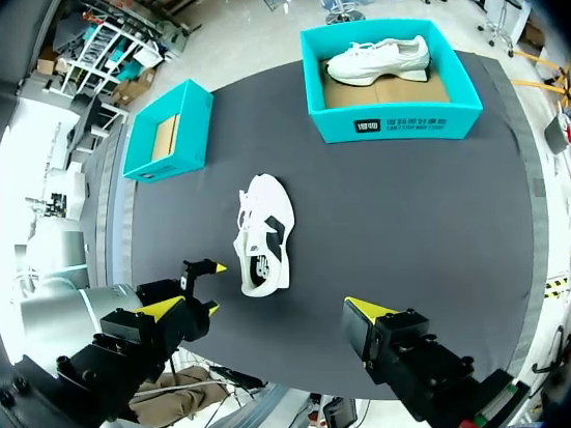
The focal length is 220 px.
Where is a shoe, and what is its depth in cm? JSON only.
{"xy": [266, 221], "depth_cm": 48.9}
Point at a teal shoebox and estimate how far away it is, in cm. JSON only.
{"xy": [189, 102], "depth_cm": 60.2}
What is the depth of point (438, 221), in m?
0.36
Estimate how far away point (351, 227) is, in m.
0.46
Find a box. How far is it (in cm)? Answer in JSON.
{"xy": [129, 90], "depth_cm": 261.3}
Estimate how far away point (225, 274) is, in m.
0.61
